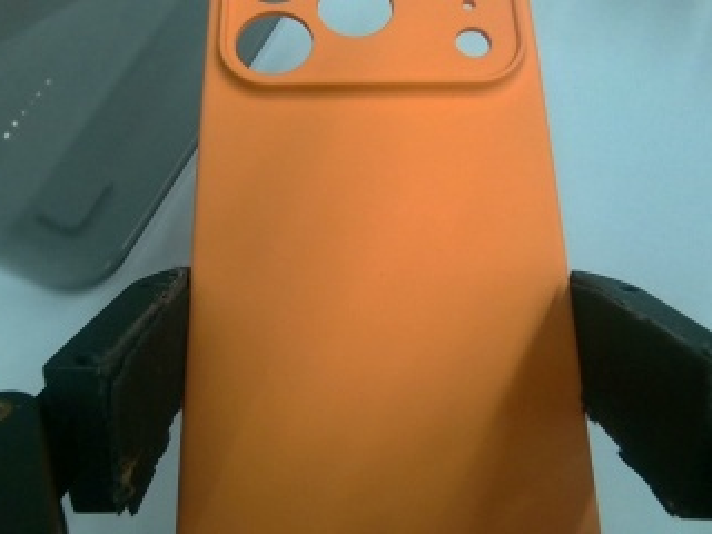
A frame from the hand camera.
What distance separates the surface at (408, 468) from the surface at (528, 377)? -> In the real scene, the surface at (408, 468) and the surface at (528, 377) are separated by 0.026m, point to point.
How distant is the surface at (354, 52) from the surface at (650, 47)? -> The Euclidean distance from the surface at (650, 47) to the surface at (354, 52) measures 0.178m.
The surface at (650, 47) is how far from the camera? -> Seen from the camera, the surface at (650, 47) lies at a depth of 0.211m.
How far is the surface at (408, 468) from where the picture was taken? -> The surface at (408, 468) appears at a camera distance of 0.079m.
